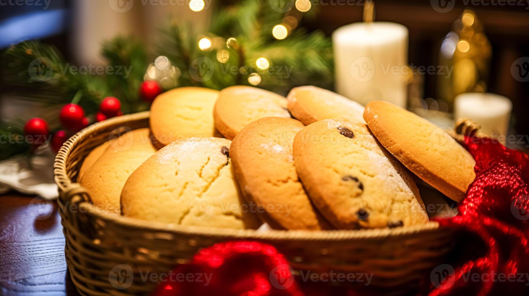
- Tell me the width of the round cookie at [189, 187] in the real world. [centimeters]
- 7.0 centimeters
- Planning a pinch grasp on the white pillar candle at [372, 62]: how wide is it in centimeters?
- 7.3 centimeters
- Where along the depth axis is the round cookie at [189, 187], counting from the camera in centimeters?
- 40.7 centimeters
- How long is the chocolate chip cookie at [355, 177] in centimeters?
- 9.1 centimeters
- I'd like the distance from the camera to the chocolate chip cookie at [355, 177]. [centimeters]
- 39.6 centimeters
